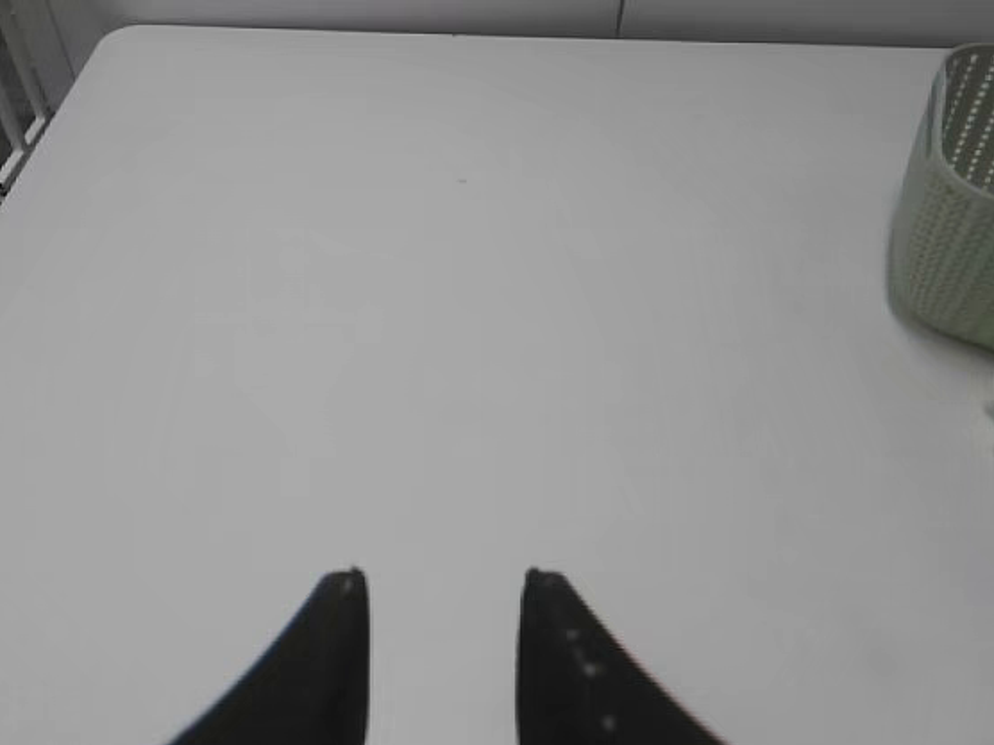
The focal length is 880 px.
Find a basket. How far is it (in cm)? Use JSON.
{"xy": [943, 259], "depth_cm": 40.0}
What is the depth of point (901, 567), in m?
0.359
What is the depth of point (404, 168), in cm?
53.0
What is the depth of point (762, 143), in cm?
53.3
